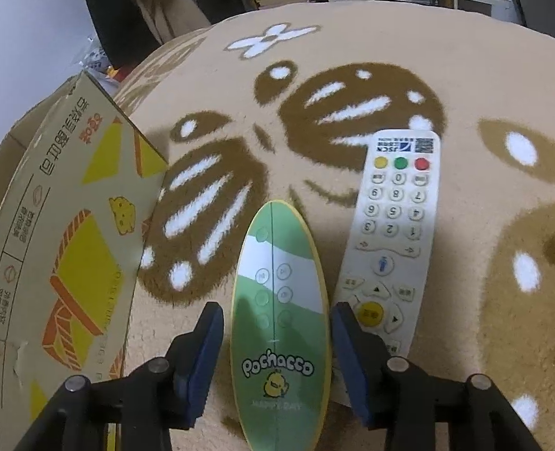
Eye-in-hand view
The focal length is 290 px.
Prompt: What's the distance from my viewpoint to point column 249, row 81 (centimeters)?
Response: 24.1 centimeters.

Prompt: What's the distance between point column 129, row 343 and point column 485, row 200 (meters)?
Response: 0.237 meters.

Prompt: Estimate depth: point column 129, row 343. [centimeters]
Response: 16.4 centimeters.

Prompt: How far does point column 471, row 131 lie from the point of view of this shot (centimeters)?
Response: 15.5 centimeters.

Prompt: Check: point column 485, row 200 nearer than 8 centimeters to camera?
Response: No.

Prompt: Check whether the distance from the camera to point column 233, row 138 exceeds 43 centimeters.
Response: No.

